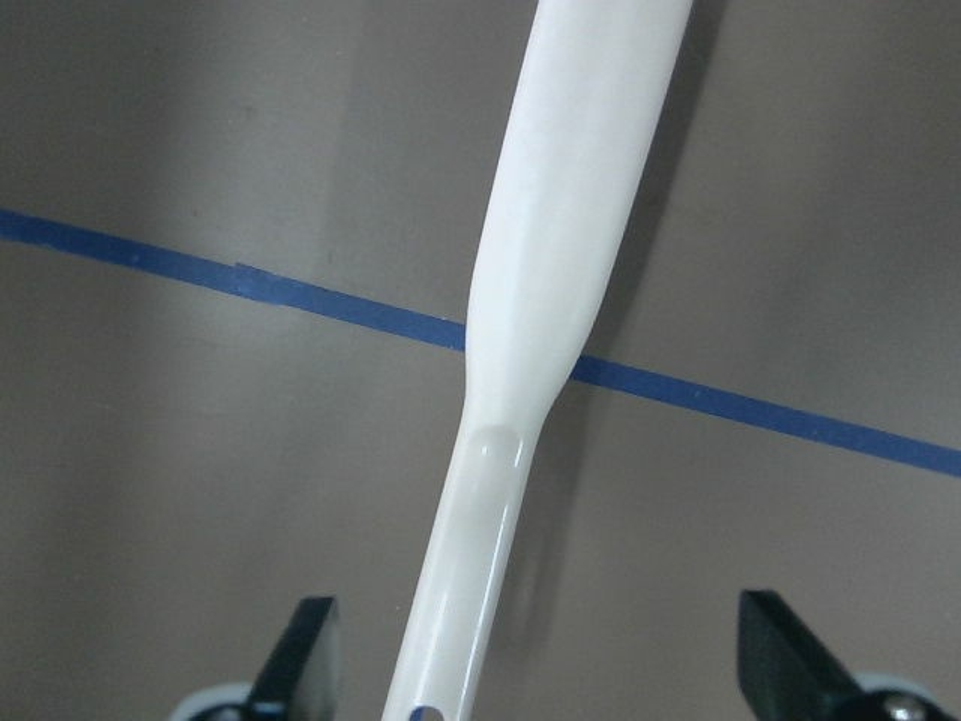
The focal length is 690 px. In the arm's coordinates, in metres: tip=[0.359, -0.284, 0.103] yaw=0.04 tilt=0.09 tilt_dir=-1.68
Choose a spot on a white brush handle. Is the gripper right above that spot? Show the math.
White brush handle: at (562, 271)
Spot straight below the gripper: (520, 466)
Error right in the picture ≈ 0.010 m
Error up in the picture ≈ 0.076 m
Picture right, in the arm's axes = (cos(yaw), sin(yaw)) = (cos(0.04), sin(0.04)) = (0.999, 0.040)
Picture up, in the arm's axes = (-sin(yaw), cos(yaw)) = (-0.040, 0.999)
Move = error right * picture right + error up * picture up = 0.010 * (0.999, 0.040) + 0.076 * (-0.040, 0.999) = (0.007, 0.076) m
Goal = tip + move = (0.359, -0.284) + (0.007, 0.076) = (0.366, -0.208) m
Distance to move = sqrt(0.007^2 + 0.076^2) = 0.076 m
Lined up (within 0.02 m)? 0.076 >= 0.02, so no
